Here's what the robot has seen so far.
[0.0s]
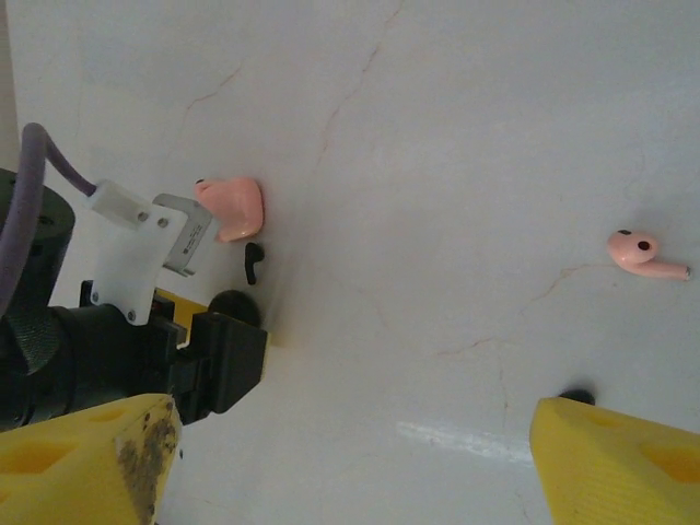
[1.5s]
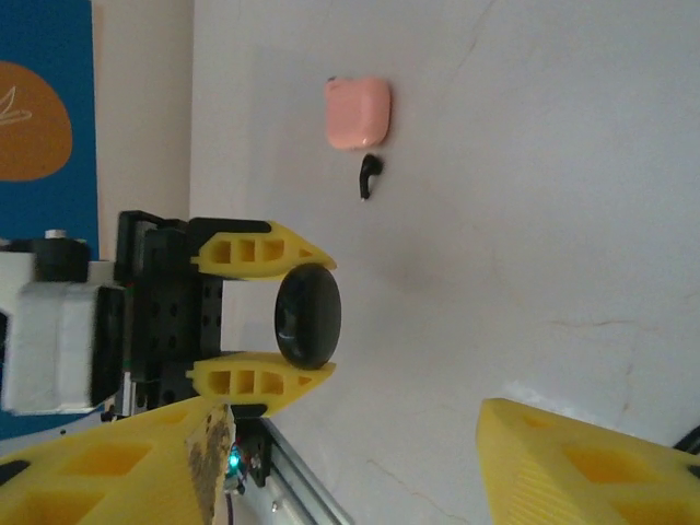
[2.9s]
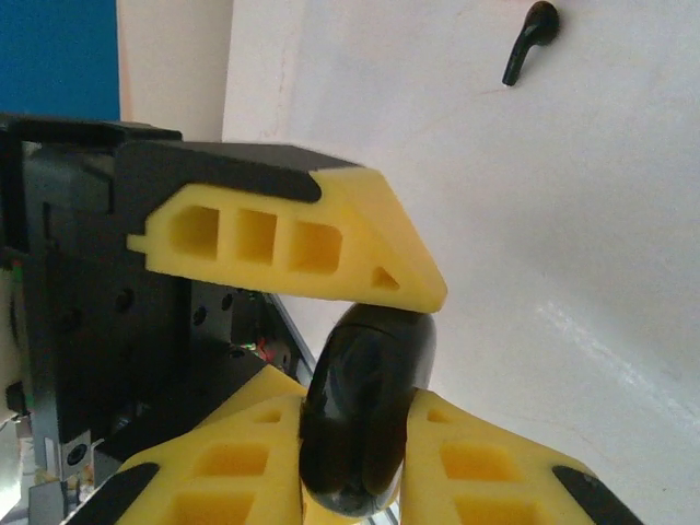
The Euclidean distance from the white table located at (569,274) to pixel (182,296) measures 5.7 inches.
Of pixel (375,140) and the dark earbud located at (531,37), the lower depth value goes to the dark earbud located at (531,37).
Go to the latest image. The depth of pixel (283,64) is 15.9 inches.
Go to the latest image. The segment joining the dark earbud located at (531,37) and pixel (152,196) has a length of 6.2 inches.
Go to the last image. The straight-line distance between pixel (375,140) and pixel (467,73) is 3.3 inches.
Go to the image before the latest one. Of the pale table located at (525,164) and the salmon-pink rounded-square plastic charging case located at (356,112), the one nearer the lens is the pale table.
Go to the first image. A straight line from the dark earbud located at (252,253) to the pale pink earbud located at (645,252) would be 9.4 inches long.
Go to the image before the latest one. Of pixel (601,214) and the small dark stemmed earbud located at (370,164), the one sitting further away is the small dark stemmed earbud located at (370,164).
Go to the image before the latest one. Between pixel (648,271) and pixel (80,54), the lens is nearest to pixel (648,271).
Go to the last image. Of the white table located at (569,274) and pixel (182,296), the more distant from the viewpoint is the white table located at (569,274).
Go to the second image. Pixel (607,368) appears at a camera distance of 7.0 inches.
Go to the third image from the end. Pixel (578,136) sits 7.7 inches from the camera.
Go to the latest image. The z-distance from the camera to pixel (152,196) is 3.3 inches.
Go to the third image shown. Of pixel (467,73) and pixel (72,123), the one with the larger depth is pixel (467,73).
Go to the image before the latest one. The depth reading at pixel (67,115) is 24.9 inches.
